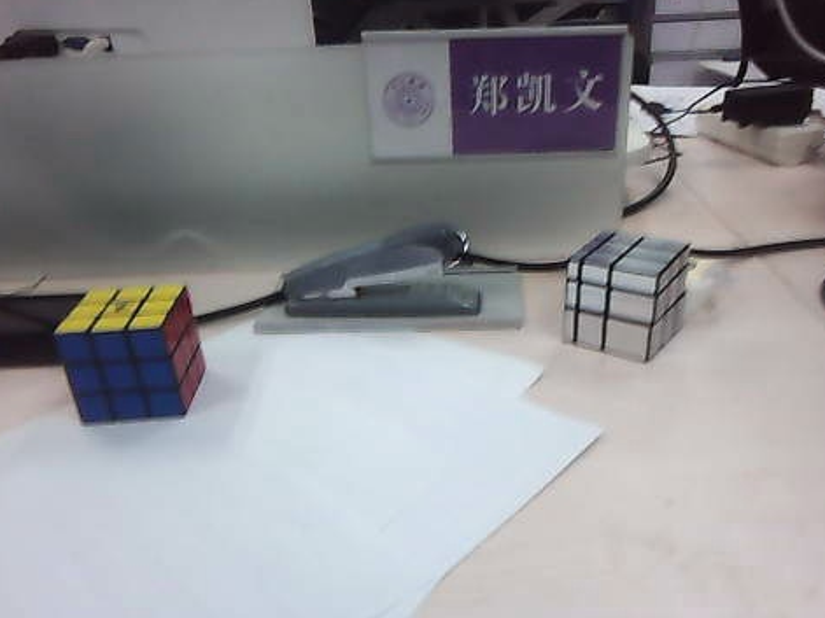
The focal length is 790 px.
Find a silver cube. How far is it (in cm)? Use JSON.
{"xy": [627, 293], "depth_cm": 46.4}
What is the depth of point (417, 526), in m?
0.356
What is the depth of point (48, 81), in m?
0.563
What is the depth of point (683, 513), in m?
0.356
